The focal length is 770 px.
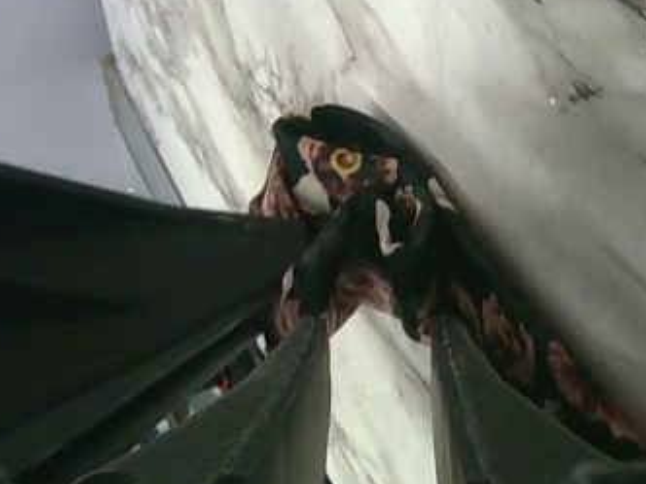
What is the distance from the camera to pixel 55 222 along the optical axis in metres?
0.162

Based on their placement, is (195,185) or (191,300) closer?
(191,300)

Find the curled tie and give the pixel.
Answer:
[351,177]

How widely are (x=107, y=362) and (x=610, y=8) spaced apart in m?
0.105

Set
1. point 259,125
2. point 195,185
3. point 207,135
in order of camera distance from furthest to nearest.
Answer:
point 195,185, point 207,135, point 259,125

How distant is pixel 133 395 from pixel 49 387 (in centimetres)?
1.4

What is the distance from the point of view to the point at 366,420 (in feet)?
0.929

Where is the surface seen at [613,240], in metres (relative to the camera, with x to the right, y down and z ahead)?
(0.046, 0.000, 0.116)

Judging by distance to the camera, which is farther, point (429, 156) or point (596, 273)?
point (429, 156)

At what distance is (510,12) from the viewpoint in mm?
122

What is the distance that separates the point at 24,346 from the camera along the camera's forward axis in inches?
5.76

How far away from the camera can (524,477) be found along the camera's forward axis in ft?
0.235

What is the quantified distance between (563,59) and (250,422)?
70mm

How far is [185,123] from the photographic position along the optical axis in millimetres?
419

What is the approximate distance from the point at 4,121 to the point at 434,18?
61.9cm

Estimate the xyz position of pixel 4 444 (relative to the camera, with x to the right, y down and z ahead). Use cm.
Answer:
(-5.2, 3.3, 13.1)

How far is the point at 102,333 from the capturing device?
15.0cm

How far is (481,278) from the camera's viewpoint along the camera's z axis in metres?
0.151
